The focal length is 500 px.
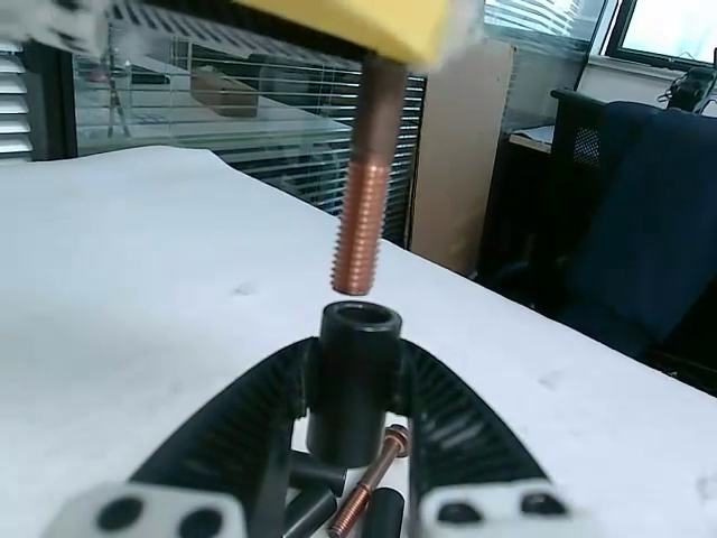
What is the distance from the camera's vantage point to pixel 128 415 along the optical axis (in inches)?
10.89

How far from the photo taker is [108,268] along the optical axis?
40.8 cm

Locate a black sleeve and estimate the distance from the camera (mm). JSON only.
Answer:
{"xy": [354, 377], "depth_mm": 118}

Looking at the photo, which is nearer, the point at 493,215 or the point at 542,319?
the point at 542,319

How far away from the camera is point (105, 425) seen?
268 millimetres

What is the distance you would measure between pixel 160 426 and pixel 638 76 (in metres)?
1.75

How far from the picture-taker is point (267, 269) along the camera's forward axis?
1.496 ft

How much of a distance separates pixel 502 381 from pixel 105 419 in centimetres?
25.7

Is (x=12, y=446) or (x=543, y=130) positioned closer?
(x=12, y=446)

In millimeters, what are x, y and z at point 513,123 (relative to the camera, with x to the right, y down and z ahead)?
(422, -426, 1482)

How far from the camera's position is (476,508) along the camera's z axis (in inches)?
2.94

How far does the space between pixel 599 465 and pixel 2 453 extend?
1.064ft

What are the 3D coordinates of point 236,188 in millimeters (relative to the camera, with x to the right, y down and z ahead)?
(-166, -101, 632)

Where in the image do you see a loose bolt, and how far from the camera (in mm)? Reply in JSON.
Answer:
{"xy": [363, 499], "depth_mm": 255}

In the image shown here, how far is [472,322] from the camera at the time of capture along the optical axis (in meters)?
0.44

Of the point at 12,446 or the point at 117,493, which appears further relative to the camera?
the point at 12,446

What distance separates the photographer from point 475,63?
115.8cm

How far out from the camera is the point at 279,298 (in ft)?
1.36

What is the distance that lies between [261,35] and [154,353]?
0.27m
